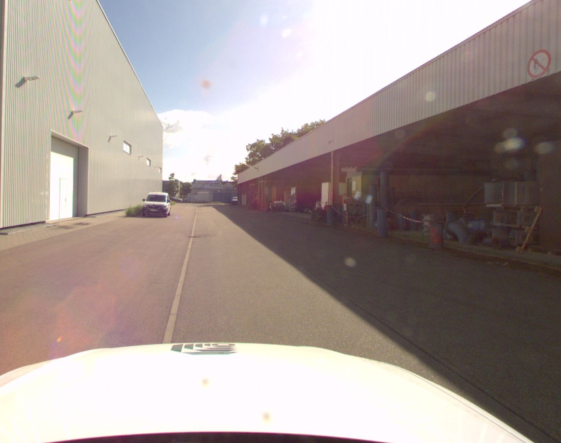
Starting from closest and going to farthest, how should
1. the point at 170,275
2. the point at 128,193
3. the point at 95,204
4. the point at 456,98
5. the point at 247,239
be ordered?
the point at 170,275 → the point at 456,98 → the point at 247,239 → the point at 95,204 → the point at 128,193

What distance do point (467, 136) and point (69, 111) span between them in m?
21.6

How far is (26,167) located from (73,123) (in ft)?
21.2

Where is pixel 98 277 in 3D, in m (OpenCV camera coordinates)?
(-3.35, 1.03, 6.72)

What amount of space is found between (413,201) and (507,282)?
1435 centimetres

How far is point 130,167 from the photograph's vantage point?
37371mm

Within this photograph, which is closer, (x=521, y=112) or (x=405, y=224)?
(x=405, y=224)

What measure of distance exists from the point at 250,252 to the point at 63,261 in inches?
189

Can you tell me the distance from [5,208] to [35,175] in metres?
2.91

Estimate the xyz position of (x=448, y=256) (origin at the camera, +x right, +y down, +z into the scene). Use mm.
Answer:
(3849, 789, 10596)

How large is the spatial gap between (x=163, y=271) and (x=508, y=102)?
15518mm

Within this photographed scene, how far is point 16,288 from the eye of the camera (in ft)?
17.8

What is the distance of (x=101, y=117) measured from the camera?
25582 mm

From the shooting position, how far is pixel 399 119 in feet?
49.7

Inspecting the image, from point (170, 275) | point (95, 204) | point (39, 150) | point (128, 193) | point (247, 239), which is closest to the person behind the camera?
point (170, 275)

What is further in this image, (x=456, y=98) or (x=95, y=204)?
(x=95, y=204)

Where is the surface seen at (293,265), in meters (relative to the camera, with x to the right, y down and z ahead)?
(0.19, 0.93, 8.80)

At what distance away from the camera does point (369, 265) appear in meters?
8.99

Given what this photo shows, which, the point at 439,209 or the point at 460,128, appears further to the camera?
the point at 460,128

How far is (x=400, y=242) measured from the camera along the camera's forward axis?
44.3 ft

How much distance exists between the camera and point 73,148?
70.4ft

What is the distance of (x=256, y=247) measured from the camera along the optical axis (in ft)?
38.8

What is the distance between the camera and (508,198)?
12075 mm
